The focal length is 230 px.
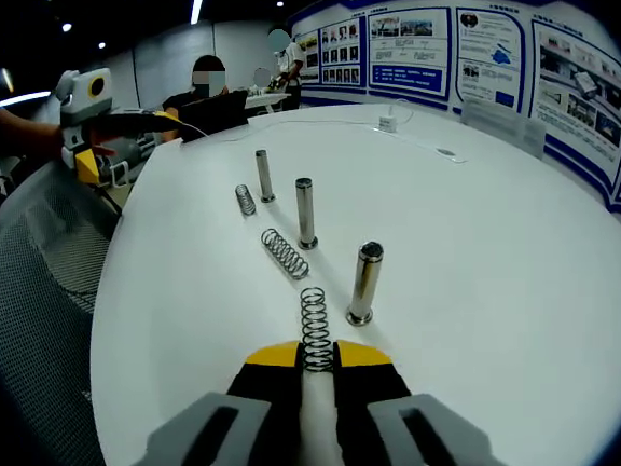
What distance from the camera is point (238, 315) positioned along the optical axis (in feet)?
0.46

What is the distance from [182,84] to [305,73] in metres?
2.40

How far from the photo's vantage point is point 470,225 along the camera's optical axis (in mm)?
198

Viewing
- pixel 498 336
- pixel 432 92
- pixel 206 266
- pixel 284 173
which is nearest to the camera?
pixel 498 336

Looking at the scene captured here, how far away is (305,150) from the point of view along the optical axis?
392 mm

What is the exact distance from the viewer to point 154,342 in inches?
4.64

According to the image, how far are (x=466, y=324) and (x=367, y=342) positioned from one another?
7.1cm

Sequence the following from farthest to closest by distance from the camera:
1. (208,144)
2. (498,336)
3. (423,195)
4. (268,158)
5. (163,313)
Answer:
1. (208,144)
2. (268,158)
3. (423,195)
4. (163,313)
5. (498,336)

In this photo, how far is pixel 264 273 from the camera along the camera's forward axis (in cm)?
16.8

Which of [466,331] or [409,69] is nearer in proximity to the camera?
[466,331]

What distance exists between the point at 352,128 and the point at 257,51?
4.71 metres

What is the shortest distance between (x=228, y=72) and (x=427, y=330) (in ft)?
16.39

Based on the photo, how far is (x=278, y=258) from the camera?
176 mm

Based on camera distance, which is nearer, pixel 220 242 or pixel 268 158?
pixel 220 242

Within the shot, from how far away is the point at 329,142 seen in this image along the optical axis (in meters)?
0.42

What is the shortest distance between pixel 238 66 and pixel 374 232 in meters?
4.95

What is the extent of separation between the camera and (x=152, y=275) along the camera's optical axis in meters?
0.17

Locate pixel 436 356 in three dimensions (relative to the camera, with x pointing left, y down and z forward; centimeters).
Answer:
(-7.4, 7.3, 10.5)

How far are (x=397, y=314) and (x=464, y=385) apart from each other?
0.219ft

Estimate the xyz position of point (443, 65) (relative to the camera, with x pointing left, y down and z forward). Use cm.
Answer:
(-125.9, -163.5, 145.1)

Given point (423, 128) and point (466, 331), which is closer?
point (466, 331)

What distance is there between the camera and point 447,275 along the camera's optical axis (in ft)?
0.50

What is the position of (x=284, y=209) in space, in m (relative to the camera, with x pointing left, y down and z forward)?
(0.028, -0.024, 0.237)
